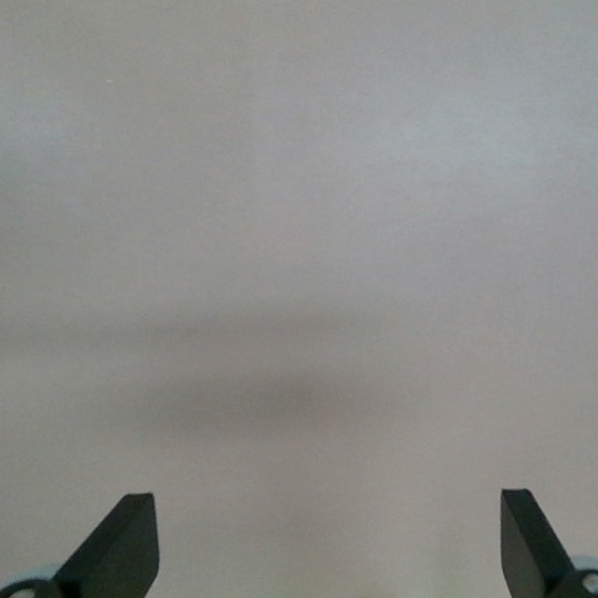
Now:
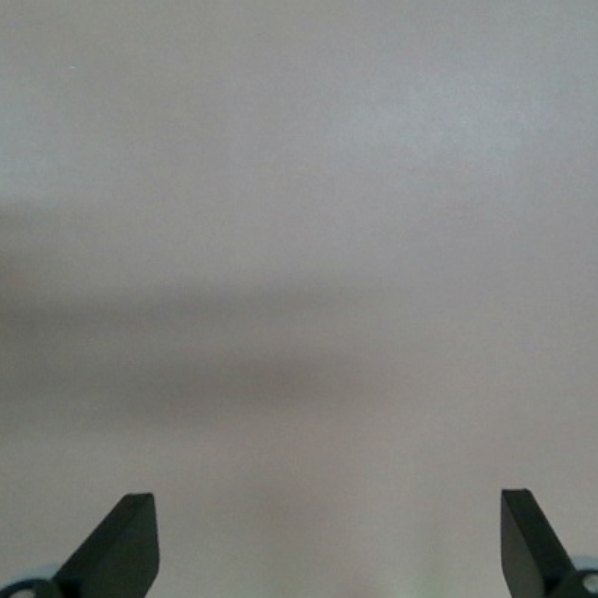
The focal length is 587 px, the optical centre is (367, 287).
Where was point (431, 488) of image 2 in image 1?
[448, 499]
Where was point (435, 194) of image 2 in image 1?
[457, 207]
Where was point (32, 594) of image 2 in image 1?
on the gripper
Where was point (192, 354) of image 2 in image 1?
[215, 360]
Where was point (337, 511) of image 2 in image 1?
[355, 520]
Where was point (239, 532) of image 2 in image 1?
[257, 539]
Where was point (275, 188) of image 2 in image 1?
[300, 199]
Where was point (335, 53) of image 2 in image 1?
[362, 70]
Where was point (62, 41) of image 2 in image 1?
[100, 56]
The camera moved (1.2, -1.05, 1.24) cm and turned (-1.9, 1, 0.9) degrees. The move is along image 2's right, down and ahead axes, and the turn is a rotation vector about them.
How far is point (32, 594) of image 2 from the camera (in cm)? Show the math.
In image 1: it moves with the camera, so can't triangulate
Depth by eye: about 10.4 cm
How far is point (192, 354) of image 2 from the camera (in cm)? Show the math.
In image 1: (215, 360)
Lens distortion: small
Without the rotation = (215, 360) rotated by (1.9, -1, -0.9) degrees = (206, 343)
Shift in x = 206 - 192 = 14 px
Pixels from centre = 206 - 367 = -161 px
Depth = (focal length * move right - pixels from centre * move ahead) / shift = (587 * 1.2 - (-161) * 1.24) / 14 = (704.4 - (-199.64)) / 14 = 904.04 / 14 = 64.6 cm
